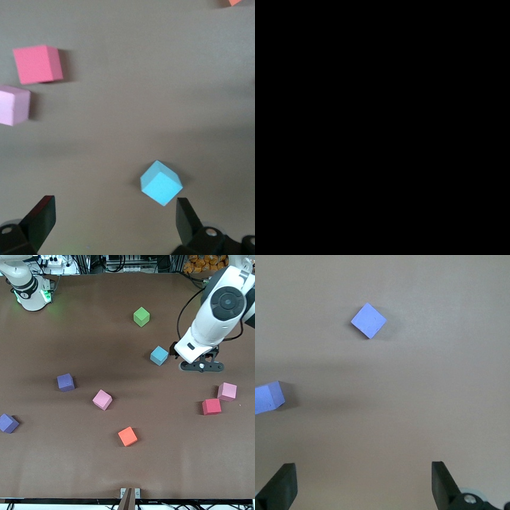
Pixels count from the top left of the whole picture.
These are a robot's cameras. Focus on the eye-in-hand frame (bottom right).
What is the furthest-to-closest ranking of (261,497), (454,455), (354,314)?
(454,455)
(354,314)
(261,497)

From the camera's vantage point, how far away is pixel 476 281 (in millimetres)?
574

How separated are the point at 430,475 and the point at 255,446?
500 mm

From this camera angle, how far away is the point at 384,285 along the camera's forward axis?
56.4 cm

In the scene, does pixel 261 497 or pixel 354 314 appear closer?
pixel 261 497

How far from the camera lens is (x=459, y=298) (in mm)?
579

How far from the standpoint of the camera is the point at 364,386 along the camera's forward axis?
61.0 centimetres

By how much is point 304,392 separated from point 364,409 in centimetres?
16.4

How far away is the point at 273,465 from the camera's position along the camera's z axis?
2.085ft

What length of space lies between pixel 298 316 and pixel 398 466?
1.597 ft

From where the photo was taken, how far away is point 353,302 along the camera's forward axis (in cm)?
56.7

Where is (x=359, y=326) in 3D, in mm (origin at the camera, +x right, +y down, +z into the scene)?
(-53, -129, 528)

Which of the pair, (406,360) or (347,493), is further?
(347,493)

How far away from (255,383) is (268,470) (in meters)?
0.248

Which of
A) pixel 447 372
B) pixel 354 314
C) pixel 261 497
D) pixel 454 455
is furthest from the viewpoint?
pixel 454 455

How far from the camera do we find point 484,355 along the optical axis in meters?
0.612

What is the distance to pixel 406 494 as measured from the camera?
0.681 metres

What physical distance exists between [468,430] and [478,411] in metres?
0.060

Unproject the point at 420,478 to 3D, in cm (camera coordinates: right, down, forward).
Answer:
(11.1, 28.0, 67.3)

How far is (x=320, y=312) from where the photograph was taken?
0.567 meters

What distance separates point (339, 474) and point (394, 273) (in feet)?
1.840

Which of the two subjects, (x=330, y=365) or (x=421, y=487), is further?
(x=421, y=487)

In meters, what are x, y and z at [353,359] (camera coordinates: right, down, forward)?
(-0.074, -0.060, 0.595)
